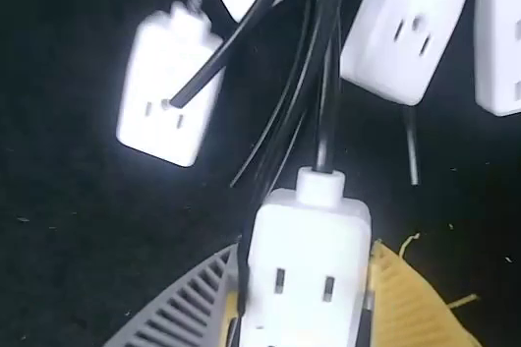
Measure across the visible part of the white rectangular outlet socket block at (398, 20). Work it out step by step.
True size ≈ 3.3 cm
Endpoints: (361, 5), (448, 41)
Size in pixels = √((448 − 361)² + (41 − 5)²) = 94 px
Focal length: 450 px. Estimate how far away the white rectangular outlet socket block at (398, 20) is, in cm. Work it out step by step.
Distance = focal length × true size / size in pixels = 450 × 3.3 / 94 = 15.8 cm
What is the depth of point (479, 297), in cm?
23.2
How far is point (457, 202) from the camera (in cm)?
20.8
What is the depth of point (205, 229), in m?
0.213
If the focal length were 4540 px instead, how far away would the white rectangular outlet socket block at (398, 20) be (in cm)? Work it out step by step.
Distance = focal length × true size / size in pixels = 4540 × 3.3 / 94 = 159.4 cm
